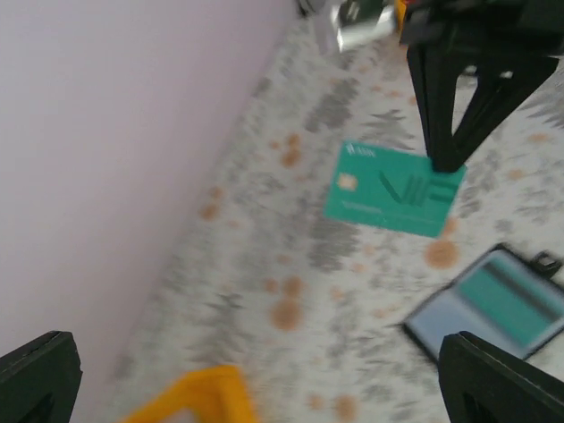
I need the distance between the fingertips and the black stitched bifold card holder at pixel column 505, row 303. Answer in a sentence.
The gap between the jaw tips and the black stitched bifold card holder at pixel column 505, row 303 is about 0.417 metres.

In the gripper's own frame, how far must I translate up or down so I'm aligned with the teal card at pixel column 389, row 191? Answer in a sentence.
The TCP, moving up or down in the end effector's frame to center on the teal card at pixel column 389, row 191, needs to go 0.024 metres down.

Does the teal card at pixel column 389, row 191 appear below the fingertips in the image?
No.

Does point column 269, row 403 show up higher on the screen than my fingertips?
No.

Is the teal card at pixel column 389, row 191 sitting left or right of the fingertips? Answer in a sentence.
To grasp the teal card at pixel column 389, row 191, the jaws have to slide right.

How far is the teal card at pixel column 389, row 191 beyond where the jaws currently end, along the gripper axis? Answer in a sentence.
The gripper's remaining advance to be level with the teal card at pixel column 389, row 191 is 0.168 metres.

